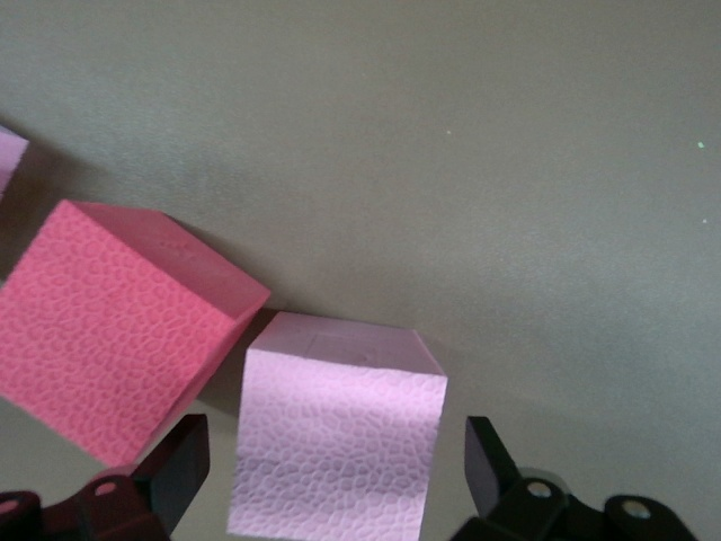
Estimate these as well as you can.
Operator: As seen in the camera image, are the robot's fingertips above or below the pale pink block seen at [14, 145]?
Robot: below
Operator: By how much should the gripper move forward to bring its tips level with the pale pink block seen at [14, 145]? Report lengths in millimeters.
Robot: approximately 21 millimeters
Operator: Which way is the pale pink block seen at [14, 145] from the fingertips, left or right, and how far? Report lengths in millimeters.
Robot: left 132 millimeters
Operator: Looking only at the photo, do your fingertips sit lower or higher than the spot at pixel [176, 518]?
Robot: higher
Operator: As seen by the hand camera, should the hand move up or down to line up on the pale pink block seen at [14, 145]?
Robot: up
